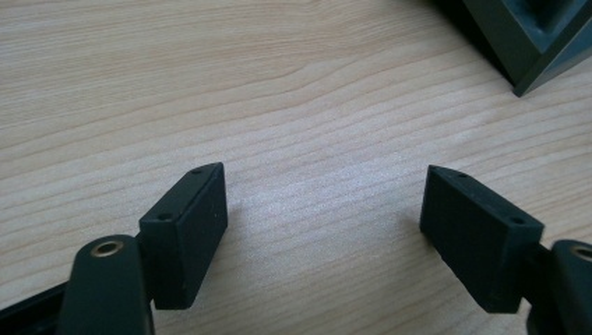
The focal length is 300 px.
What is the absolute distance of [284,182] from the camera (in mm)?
118

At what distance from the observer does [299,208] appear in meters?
0.113

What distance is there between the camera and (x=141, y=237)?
65 mm

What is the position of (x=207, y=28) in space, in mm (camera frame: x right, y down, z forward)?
(-46, -73, 158)

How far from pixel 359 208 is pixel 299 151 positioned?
3.3 cm

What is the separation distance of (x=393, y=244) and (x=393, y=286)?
0.046 feet

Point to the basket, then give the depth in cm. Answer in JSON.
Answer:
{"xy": [538, 42], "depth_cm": 12.5}

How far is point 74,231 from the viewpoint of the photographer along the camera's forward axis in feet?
0.351

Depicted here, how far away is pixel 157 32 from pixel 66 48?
0.144ft

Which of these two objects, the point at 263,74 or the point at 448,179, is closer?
the point at 448,179

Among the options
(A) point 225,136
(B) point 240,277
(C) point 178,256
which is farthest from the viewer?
(A) point 225,136

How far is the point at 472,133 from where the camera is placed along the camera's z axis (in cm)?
12.9

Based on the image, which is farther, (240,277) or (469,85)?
(469,85)

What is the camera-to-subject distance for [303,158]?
12.3 cm

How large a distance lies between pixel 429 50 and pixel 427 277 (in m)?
0.111

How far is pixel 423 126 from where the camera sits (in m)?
0.131

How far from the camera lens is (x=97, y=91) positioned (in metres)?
0.137

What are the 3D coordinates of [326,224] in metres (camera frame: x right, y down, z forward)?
(0.011, 0.020, 0.110)
